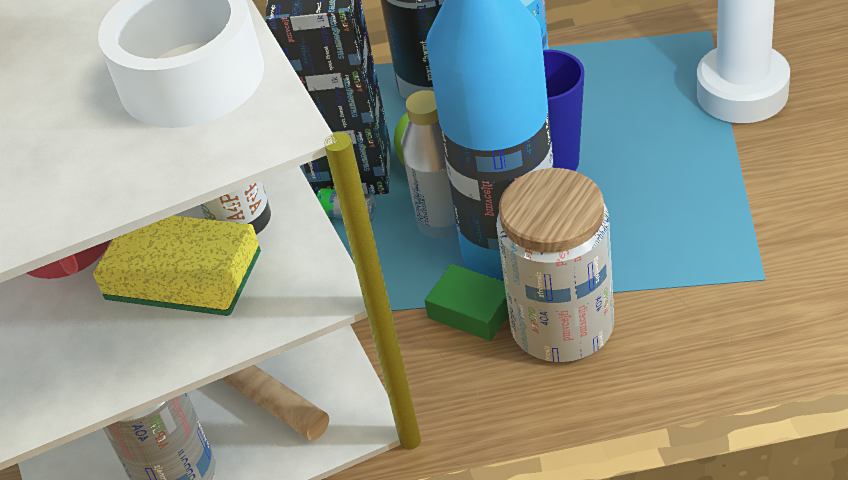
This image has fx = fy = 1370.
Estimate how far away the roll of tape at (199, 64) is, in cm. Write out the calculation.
Physical size ≈ 10.0 cm
Edges: (107, 64), (263, 64)
Apparent size = 263 − 107 = 156 px
Depth = focal length × physical size / apparent size = 1370 × 10.0 / 156 = 87.8 cm
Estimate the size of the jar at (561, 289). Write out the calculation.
Physical size ≈ 16.0 cm
Edges: (545, 169), (571, 360)
Apparent size = √((571 − 545)² + (360 − 169)²) = 193 px
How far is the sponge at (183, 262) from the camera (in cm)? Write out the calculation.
Physical size ≈ 10.7 cm
Edges: (105, 252), (250, 271)
Apparent size = √((250 − 105)² + (271 − 252)²) = 146 px
Depth = focal length × physical size / apparent size = 1370 × 10.7 / 146 = 100.4 cm
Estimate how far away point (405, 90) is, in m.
1.341
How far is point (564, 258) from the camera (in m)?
1.016
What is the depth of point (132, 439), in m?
0.985
